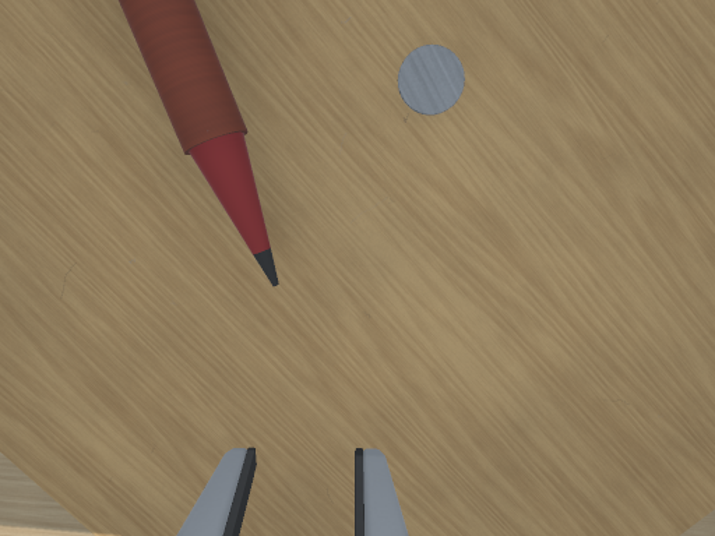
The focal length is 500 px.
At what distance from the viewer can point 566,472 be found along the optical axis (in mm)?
169

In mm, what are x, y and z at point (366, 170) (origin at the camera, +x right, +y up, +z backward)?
(3, 30, -151)

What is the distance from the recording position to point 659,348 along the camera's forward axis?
162mm

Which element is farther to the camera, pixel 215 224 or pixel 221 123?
pixel 215 224

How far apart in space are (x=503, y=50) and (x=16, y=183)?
0.495 ft

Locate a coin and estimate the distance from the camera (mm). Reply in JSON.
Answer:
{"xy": [430, 80], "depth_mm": 145}

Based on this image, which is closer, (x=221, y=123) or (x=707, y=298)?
(x=221, y=123)

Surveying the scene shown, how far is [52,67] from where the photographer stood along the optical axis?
14.4 centimetres

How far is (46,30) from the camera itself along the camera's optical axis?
14.2 centimetres

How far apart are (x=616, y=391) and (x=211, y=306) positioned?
5.34 inches

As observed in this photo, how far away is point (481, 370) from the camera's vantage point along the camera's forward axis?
0.16m

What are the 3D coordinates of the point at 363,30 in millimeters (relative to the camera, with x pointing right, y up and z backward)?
(2, 69, -144)

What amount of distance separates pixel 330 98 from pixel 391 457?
0.12 meters

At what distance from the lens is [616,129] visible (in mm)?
150

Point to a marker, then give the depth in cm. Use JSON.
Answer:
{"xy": [201, 110], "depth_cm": 12.9}

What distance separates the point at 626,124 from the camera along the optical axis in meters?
0.15

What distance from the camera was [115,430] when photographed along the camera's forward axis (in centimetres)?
16.3

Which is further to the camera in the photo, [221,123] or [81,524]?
[81,524]

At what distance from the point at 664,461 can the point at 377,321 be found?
11.0cm
